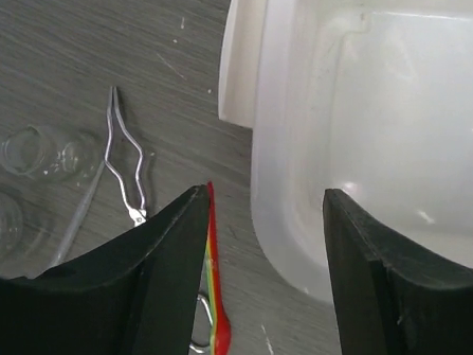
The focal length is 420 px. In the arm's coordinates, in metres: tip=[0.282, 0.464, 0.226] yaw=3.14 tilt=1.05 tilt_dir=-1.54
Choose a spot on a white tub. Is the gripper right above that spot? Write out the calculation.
White tub: pixel (426, 73)
Going straight down, the gripper lands at: (269, 200)
Gap right in the image ≈ 0.125 m
Gap up in the image ≈ 0.116 m
Image right, in the arm's axes = (cos(yaw), sin(yaw)) = (cos(3.14), sin(3.14)) = (-1.000, 0.002)
Image up, in the arm's axes = (-sin(yaw), cos(yaw)) = (-0.002, -1.000)
Move = gap right × image right + gap up × image up = 0.125 × (-1.000, 0.002) + 0.116 × (-0.002, -1.000) = (-0.125, -0.116) m
Target = tip + move = (0.282, 0.464) + (-0.125, -0.116) = (0.157, 0.348) m
Distance to move = √((-0.125)² + (-0.116)²) = 0.171 m
Lined up (within 0.02 m)? 0.171 ≥ 0.02, so no
